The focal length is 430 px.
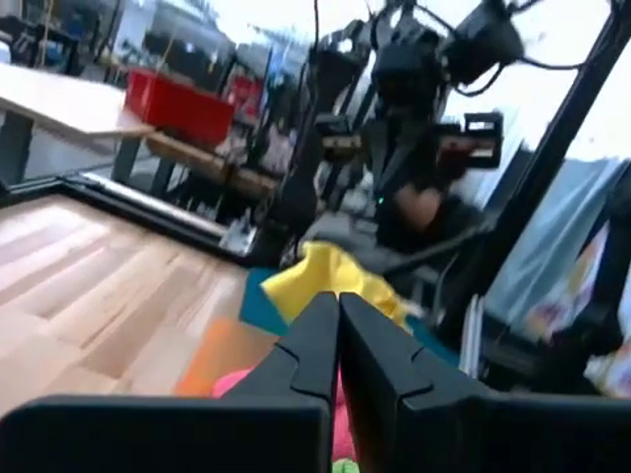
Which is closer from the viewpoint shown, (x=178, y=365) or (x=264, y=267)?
(x=178, y=365)

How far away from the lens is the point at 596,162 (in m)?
3.11

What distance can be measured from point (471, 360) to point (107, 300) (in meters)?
0.55

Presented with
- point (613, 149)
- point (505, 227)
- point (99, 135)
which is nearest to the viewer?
point (505, 227)

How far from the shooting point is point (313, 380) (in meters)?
0.06

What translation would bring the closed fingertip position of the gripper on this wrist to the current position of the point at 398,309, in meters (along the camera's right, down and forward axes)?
(0.097, 0.071, 0.425)

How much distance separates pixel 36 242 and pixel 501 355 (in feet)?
2.62

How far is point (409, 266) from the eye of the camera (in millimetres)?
757

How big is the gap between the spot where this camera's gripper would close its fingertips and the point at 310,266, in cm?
41.1

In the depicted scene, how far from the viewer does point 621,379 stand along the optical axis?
2183mm

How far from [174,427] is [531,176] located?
2.607 ft

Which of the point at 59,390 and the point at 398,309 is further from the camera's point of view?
the point at 398,309

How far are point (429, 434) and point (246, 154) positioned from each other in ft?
6.44

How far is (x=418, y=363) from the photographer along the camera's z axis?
6.9 centimetres

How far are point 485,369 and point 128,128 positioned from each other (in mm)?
1515

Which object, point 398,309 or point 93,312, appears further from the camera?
point 398,309

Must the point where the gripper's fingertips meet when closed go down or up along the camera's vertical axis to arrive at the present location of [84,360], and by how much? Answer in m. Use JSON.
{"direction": "down", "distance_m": 0.093}

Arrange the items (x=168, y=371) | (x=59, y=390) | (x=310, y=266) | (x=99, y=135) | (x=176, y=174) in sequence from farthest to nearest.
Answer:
1. (x=176, y=174)
2. (x=99, y=135)
3. (x=310, y=266)
4. (x=168, y=371)
5. (x=59, y=390)

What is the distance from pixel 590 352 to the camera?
769 mm

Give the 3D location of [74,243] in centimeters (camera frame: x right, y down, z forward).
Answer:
(-32.7, 1.0, 56.5)

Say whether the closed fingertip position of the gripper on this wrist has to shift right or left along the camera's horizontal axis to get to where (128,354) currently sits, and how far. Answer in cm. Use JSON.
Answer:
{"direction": "left", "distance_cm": 19.1}

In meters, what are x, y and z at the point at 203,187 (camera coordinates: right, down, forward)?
(-0.525, -0.230, 1.975)

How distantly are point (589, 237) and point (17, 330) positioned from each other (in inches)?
125.02

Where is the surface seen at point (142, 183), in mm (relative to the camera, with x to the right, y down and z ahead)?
(-934, -287, 2269)

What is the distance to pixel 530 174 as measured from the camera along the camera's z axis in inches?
28.57

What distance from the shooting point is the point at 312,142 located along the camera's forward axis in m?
0.70

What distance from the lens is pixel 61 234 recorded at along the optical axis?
0.57 m
